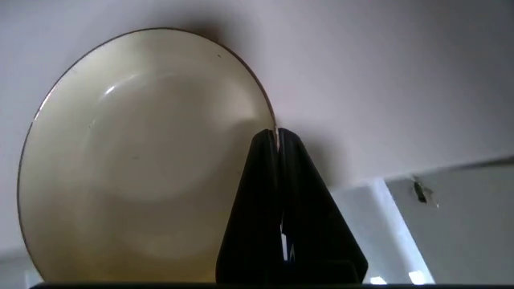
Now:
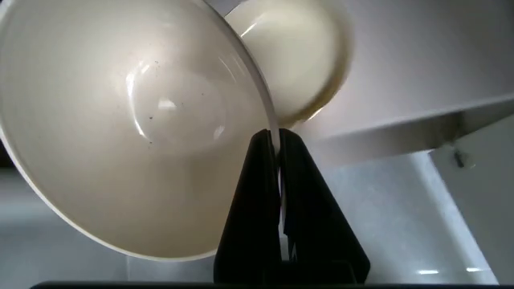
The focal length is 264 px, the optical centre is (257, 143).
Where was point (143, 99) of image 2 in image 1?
out of view
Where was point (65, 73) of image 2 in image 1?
out of view
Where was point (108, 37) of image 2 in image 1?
out of view
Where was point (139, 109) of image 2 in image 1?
out of view
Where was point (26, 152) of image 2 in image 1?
out of view
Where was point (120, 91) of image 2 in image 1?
out of view
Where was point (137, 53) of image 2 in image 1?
out of view
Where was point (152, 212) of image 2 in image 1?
out of view
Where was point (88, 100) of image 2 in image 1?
out of view
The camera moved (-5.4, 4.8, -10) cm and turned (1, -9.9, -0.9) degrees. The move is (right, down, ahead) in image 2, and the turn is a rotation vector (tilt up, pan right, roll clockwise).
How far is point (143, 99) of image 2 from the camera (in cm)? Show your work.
In image 1: out of view, so can't triangulate
Estimated depth ≈ 18.3 cm
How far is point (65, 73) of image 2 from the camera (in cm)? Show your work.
In image 1: out of view, so can't triangulate
Estimated depth ≈ 16.0 cm
